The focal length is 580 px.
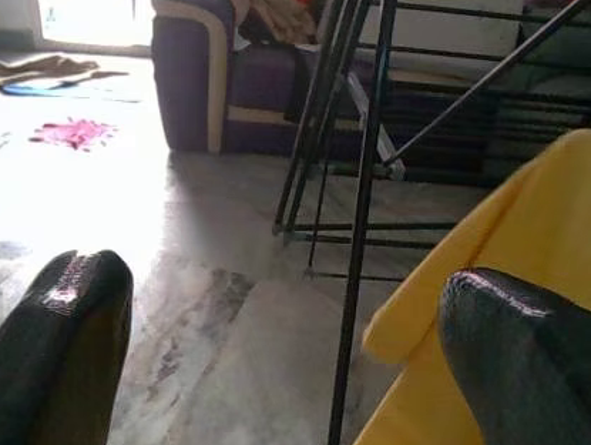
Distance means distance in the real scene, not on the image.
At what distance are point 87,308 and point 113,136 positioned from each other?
1850 millimetres

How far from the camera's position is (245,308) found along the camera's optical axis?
122.4 cm

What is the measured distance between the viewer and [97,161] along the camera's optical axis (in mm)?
1675

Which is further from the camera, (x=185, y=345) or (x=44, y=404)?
(x=185, y=345)

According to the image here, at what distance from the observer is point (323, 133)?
1057mm

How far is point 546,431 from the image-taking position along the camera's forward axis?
0.071 m

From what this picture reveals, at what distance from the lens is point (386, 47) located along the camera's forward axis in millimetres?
712

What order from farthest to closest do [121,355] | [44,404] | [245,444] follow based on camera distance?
1. [245,444]
2. [121,355]
3. [44,404]

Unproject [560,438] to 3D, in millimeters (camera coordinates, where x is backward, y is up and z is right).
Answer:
(-68, -25, 31)

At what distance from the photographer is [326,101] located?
3.337ft

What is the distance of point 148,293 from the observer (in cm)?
122.7

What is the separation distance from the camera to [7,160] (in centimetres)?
162.1

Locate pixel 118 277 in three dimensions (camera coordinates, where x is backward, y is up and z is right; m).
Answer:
(-0.089, -0.009, -0.028)

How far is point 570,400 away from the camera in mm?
67

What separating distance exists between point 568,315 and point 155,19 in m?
1.640

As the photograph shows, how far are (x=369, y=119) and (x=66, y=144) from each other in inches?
50.39

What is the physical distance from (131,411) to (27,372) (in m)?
0.991

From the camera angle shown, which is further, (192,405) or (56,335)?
(192,405)

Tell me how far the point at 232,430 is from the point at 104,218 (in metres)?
0.706

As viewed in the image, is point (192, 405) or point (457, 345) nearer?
point (457, 345)

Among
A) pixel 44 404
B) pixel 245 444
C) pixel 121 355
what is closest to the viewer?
pixel 44 404

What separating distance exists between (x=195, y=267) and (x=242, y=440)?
47.8 cm

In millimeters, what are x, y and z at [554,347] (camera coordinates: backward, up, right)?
(-73, -16, 32)
